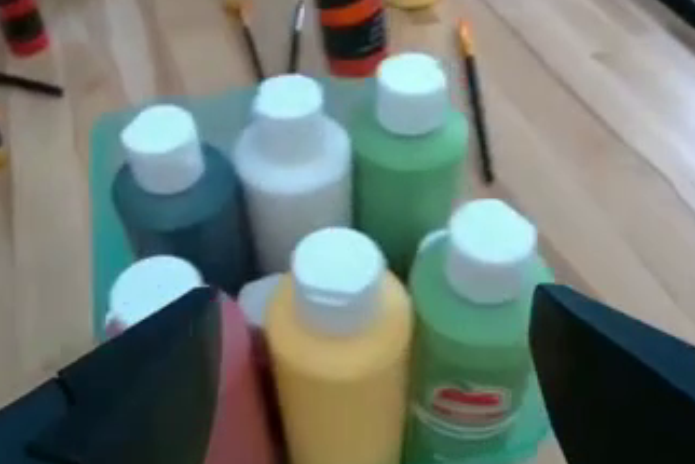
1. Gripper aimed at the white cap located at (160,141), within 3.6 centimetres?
No
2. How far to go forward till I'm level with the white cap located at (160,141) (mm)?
151
